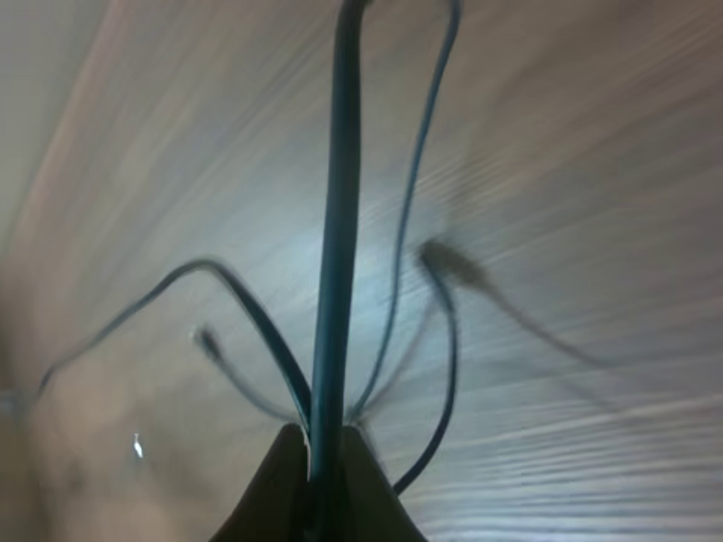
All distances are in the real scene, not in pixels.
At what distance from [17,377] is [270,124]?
89.0cm

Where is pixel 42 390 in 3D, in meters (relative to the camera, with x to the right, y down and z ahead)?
(-0.565, 0.213, 0.820)

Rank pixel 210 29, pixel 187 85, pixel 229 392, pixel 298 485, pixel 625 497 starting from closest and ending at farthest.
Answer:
pixel 298 485 < pixel 625 497 < pixel 210 29 < pixel 187 85 < pixel 229 392

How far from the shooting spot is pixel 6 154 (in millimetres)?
640

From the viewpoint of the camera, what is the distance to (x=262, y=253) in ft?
1.283

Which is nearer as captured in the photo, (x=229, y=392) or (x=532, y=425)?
(x=532, y=425)

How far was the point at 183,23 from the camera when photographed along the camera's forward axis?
413mm

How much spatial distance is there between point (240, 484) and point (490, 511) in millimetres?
262

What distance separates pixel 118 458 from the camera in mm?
647

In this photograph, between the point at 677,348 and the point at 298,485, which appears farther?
the point at 677,348

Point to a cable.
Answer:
(341, 226)

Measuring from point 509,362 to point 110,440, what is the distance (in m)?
0.604

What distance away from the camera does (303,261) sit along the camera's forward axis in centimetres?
36.3

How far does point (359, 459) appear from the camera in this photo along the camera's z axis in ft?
0.249

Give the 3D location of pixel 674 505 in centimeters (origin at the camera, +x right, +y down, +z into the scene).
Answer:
(14.4, 10.8, 23.6)

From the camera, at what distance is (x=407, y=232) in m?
0.304

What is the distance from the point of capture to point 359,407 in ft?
1.148
